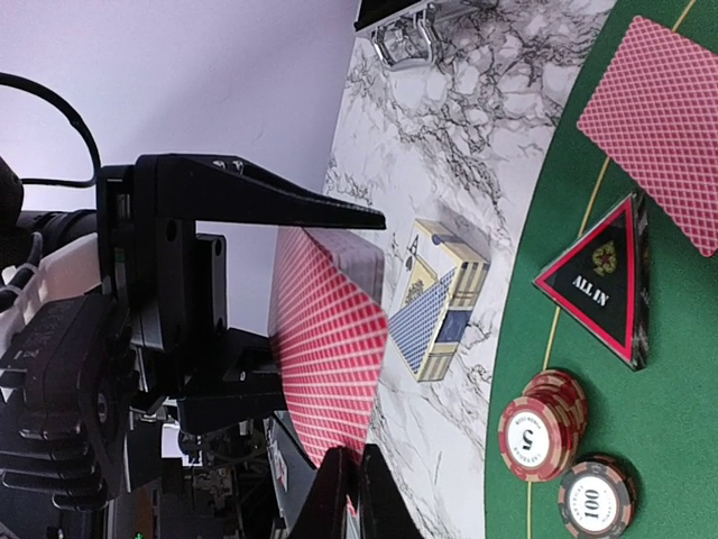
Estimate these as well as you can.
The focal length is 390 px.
Seen from the wrist camera, if the pink-red-backed playing card at x=649, y=115 were carried over to a box held by the gripper, which way would the pink-red-backed playing card at x=649, y=115 move, right or left?
=> left
If a banner gradually covered the image from the top down, which of the red-edged black triangular marker at x=597, y=280 or the pink-red-backed playing card at x=649, y=115 would be hidden first?
=> the pink-red-backed playing card
Suppose the photo is turned upside down. Does the red-edged black triangular marker at x=597, y=280 end up nearer the top than the pink-red-backed playing card at x=649, y=115?
=> yes
